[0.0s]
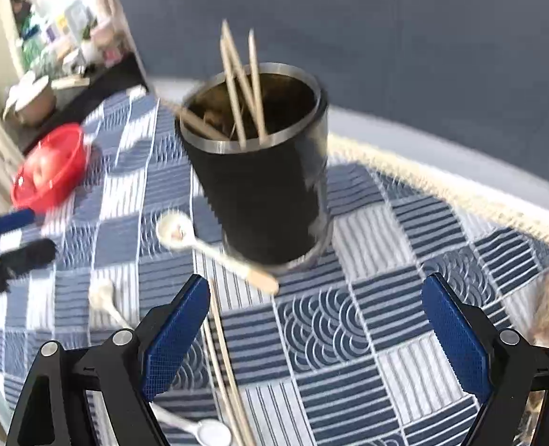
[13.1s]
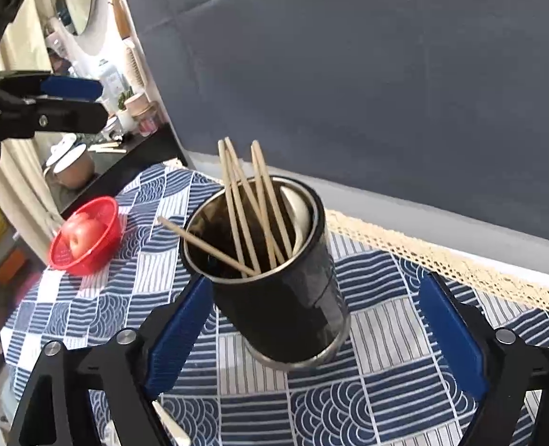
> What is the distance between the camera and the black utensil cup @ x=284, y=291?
roughly 17.6 centimeters
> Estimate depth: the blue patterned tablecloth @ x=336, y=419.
roughly 22.0 centimeters
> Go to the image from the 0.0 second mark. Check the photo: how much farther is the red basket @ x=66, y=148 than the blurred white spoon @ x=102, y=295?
roughly 10.6 centimeters
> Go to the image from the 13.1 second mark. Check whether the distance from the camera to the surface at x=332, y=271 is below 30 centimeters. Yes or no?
yes
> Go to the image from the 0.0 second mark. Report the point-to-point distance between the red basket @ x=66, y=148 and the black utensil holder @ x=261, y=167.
roughly 43.4 centimeters
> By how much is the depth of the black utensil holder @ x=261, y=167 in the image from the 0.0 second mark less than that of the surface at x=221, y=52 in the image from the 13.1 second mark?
21.8 centimeters
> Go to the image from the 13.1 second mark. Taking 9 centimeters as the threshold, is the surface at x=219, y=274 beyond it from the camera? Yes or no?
yes
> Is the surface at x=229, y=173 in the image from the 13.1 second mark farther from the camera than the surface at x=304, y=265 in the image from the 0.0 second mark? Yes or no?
no
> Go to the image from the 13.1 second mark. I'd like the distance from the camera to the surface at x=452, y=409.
roughly 18.8 centimeters
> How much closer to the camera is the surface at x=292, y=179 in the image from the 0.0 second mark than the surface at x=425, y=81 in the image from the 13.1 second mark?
5.5 centimeters
